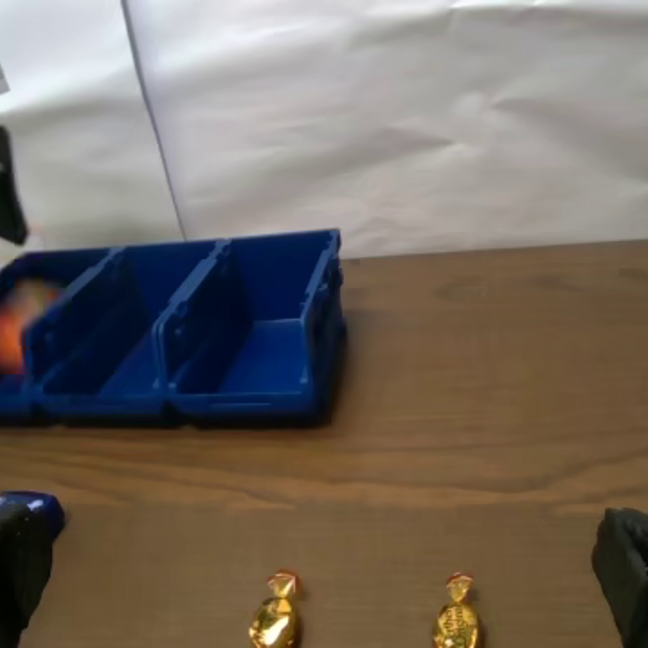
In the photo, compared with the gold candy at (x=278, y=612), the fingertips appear higher.
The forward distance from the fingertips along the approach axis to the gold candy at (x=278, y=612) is 3.9 inches.
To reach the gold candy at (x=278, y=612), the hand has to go left.
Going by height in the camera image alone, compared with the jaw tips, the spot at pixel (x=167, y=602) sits lower.
